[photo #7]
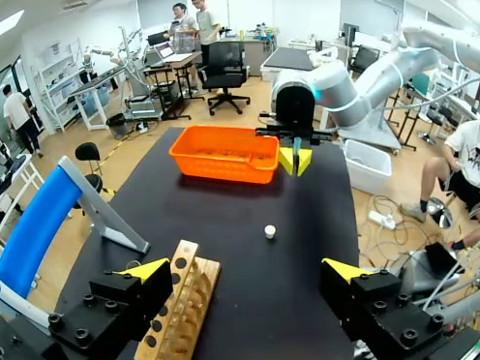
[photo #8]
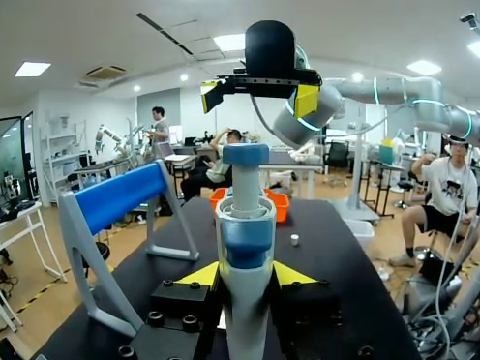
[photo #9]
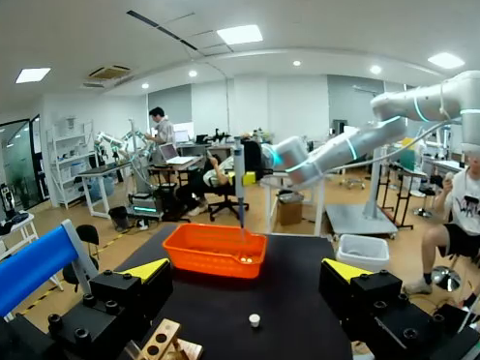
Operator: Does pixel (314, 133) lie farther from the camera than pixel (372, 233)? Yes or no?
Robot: yes
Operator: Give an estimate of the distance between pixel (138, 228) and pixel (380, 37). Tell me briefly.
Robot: Looks like 4501 millimeters.
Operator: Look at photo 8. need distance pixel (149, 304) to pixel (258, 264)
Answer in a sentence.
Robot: It comes to 410 millimeters.
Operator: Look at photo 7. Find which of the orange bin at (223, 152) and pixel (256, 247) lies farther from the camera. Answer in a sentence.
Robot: The farther one is the orange bin at (223, 152).
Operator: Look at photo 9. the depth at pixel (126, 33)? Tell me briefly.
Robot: Maybe 1888 millimeters.
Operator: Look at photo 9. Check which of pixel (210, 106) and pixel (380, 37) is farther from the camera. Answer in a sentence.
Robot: The farther one is pixel (210, 106).
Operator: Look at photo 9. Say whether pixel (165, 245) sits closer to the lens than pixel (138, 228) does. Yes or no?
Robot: yes
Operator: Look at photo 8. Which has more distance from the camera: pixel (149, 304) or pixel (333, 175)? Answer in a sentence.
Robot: Pixel (333, 175) is further.
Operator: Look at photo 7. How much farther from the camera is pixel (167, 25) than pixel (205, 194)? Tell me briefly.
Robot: Just about 3297 millimeters.
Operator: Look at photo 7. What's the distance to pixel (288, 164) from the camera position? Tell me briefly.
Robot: Depth: 290 millimeters.
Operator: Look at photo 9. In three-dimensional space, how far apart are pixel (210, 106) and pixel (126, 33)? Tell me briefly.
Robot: 3535 millimeters
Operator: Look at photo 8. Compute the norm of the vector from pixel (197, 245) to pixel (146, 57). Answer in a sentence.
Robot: My estimate is 3759 millimeters.
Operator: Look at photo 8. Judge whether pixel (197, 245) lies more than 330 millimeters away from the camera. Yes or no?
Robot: yes
